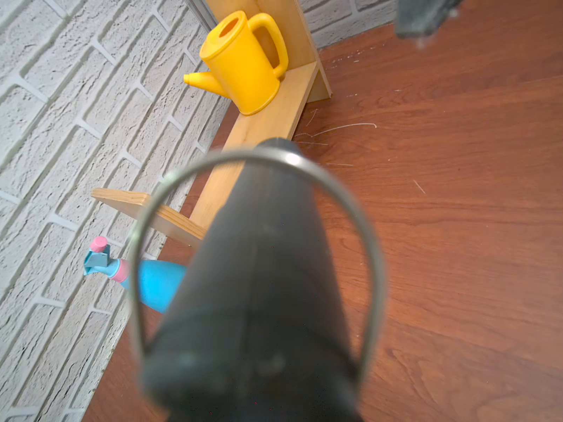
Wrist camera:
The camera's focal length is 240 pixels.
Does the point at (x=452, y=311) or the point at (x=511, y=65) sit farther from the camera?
point at (x=511, y=65)
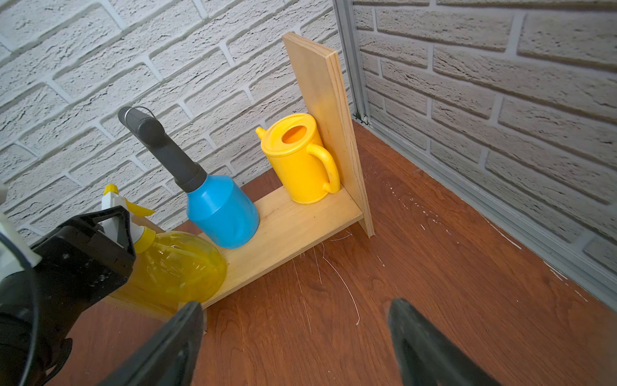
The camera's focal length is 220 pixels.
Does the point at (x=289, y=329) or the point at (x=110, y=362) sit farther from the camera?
point at (x=110, y=362)
